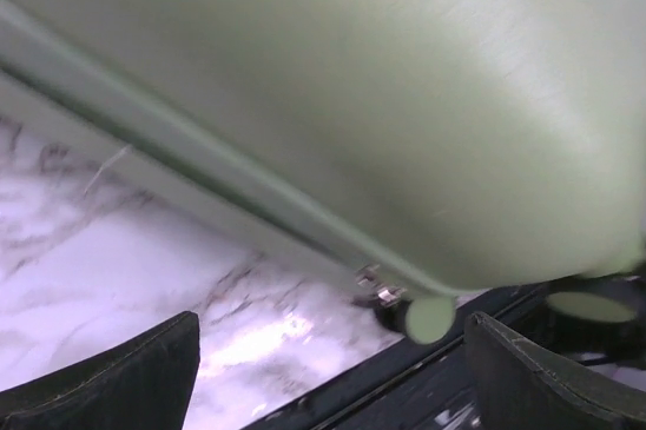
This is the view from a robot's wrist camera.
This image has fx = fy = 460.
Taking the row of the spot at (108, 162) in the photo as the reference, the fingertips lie below it.
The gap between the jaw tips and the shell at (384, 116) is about 68 millimetres.
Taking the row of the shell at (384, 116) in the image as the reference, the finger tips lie below it.
